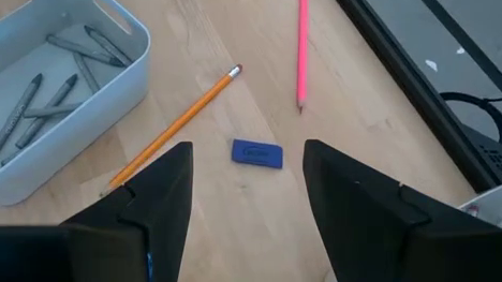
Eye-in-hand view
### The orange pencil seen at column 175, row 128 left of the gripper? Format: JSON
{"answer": true}

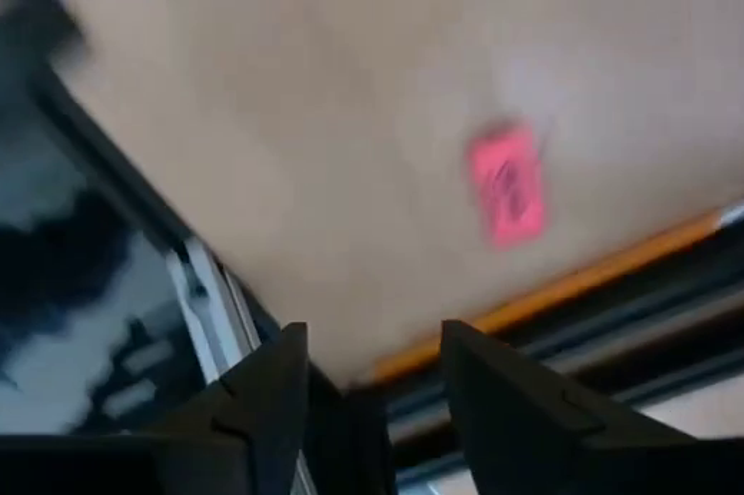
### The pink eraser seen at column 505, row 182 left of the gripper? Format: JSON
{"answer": false}

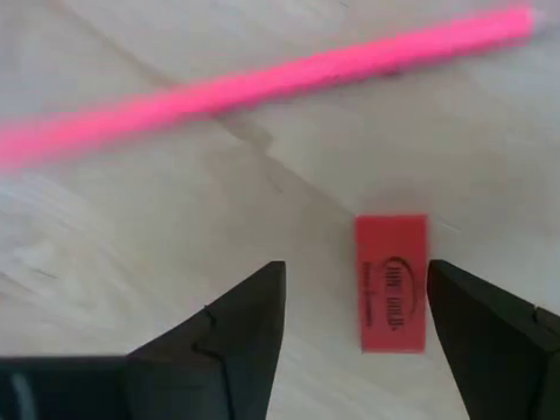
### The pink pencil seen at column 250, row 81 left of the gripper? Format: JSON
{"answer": true}

